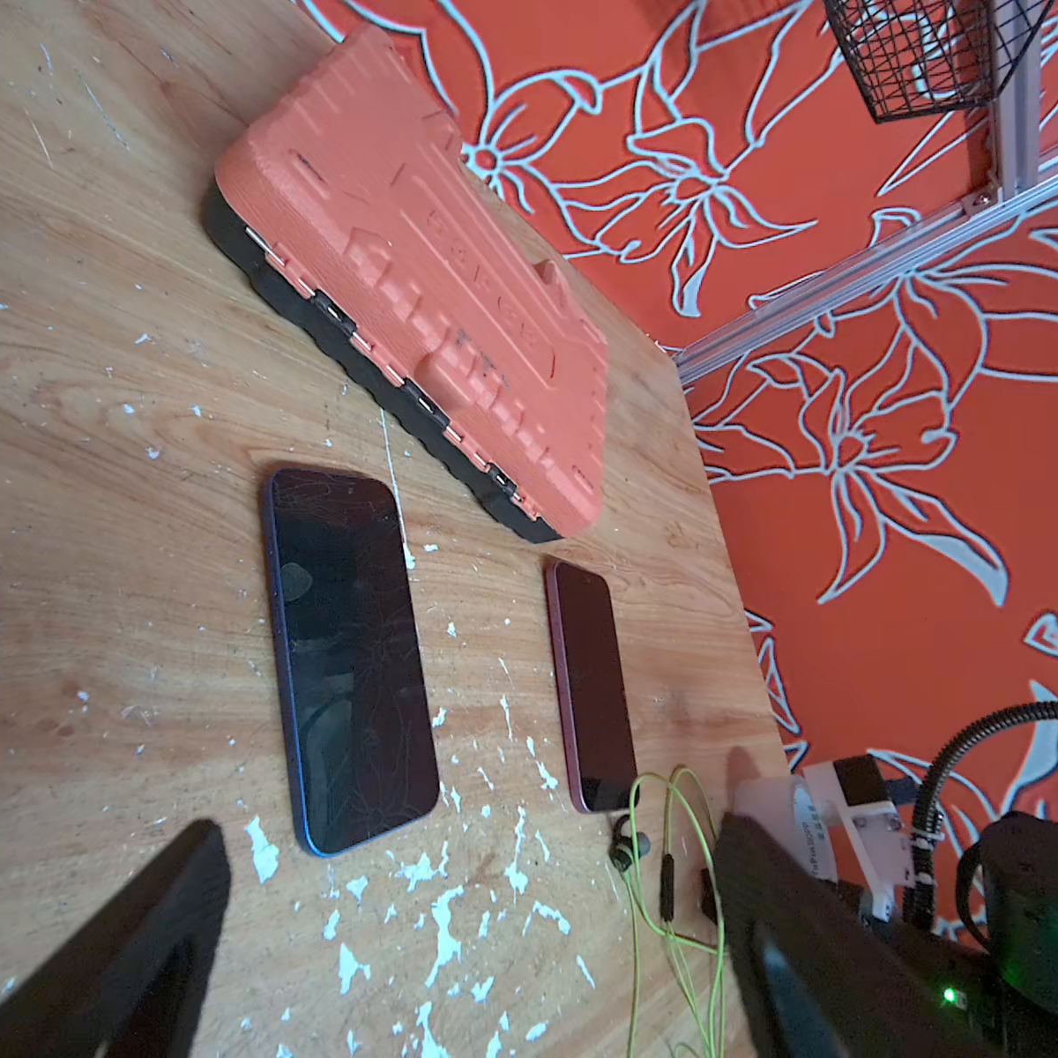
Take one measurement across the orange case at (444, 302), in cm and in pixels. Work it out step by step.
Real size ≈ 25.5 cm
Edge pixels: (274, 107), (602, 483)
Apparent size = √((602 − 274)² + (483 − 107)²) = 499 px
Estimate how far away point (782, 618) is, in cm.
75.7
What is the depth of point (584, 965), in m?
0.310
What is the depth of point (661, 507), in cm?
60.5
